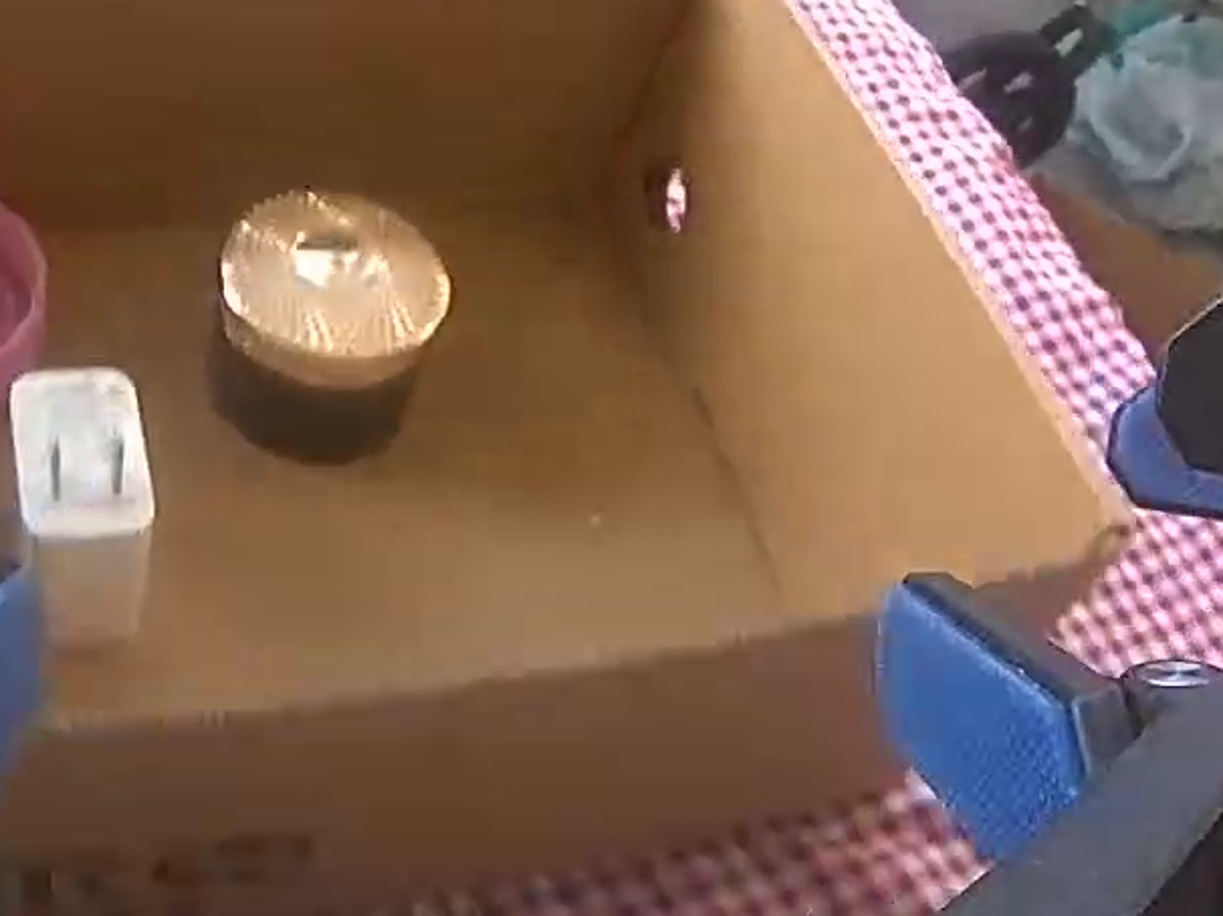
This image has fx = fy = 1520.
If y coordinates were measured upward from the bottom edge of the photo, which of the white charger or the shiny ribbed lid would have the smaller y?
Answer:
the white charger
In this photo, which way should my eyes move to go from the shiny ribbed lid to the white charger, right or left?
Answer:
left
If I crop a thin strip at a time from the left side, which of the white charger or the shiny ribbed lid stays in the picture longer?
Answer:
the shiny ribbed lid
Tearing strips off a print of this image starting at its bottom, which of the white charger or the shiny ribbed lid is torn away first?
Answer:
the white charger
